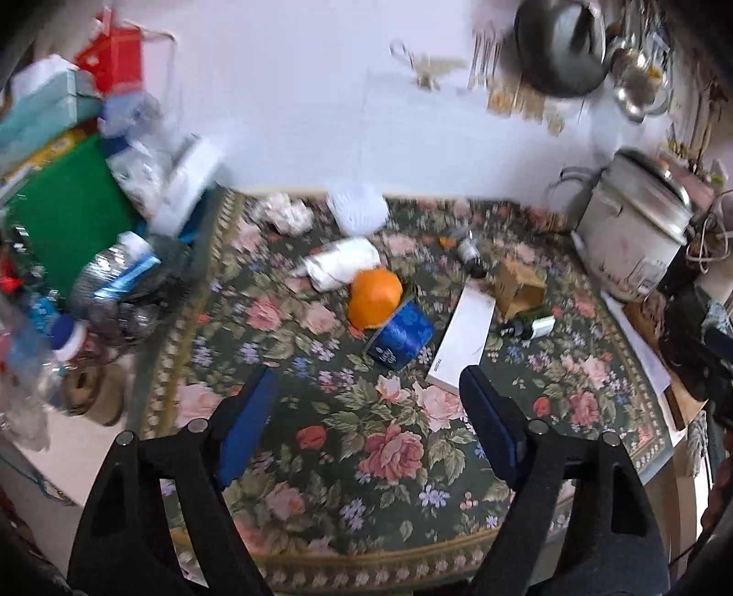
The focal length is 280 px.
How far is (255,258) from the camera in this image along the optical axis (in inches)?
15.62

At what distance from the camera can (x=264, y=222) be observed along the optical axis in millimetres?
429

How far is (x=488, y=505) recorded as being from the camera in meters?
0.18

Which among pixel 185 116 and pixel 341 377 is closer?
pixel 341 377

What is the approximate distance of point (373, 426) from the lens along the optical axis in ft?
0.79

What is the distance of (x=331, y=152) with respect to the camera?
15.66 inches

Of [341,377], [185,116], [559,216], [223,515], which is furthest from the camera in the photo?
[559,216]

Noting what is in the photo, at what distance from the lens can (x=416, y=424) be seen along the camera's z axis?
24.3 centimetres

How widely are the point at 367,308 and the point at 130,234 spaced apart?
32.5 centimetres

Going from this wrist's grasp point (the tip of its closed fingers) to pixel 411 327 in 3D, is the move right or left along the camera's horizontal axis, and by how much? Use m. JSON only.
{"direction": "right", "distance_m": 0.042}

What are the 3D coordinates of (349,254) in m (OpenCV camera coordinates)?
(-0.021, -0.052, 0.358)

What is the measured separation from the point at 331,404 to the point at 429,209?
38.1 cm

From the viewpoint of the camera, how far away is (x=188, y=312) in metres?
0.29

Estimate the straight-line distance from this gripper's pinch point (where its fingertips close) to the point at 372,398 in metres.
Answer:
0.14

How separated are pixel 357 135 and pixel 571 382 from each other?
0.46m

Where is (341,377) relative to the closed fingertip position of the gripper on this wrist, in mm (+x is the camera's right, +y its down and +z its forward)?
(-24, 47, 142)

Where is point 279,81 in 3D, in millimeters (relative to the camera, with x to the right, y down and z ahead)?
(-124, -306, 304)

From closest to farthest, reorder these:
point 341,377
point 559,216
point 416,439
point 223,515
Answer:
1. point 223,515
2. point 416,439
3. point 341,377
4. point 559,216

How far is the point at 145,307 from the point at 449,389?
0.34 metres

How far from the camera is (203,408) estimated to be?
8.91 inches

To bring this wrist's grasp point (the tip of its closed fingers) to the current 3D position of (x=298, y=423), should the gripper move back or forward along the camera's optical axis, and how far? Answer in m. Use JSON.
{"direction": "forward", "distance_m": 0.104}

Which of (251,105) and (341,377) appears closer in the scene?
(341,377)

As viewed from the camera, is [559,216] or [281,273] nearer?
[281,273]

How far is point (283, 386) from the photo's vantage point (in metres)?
0.26

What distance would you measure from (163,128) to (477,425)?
0.53m

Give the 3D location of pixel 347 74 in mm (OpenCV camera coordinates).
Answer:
(-26, -314, 309)

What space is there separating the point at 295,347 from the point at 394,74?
0.39 m
